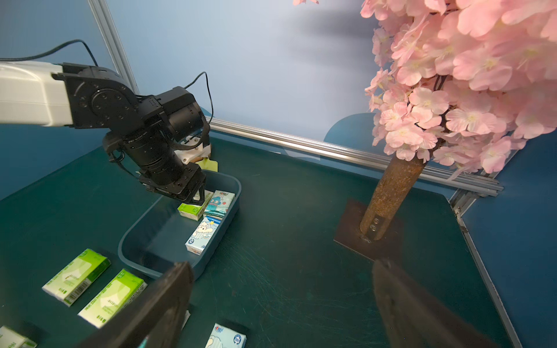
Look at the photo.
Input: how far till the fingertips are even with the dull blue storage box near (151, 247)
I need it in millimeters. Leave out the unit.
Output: 238
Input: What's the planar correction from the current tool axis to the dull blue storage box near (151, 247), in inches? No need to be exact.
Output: 11 to the left, 10 down
